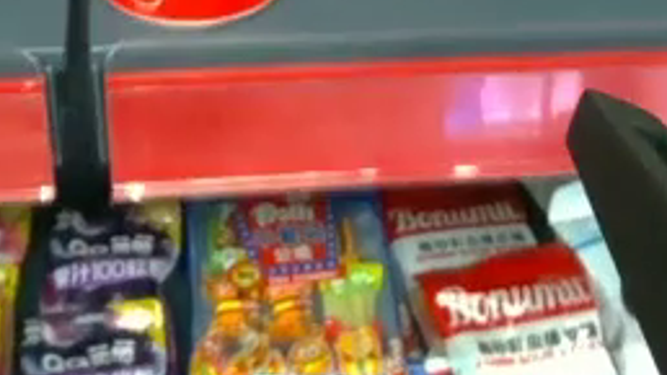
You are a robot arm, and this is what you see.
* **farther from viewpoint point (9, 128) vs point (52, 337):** point (52, 337)
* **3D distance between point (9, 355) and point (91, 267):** 92 millimeters
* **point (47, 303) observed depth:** 621 millimeters
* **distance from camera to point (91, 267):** 641 millimeters
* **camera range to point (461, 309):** 644 millimeters
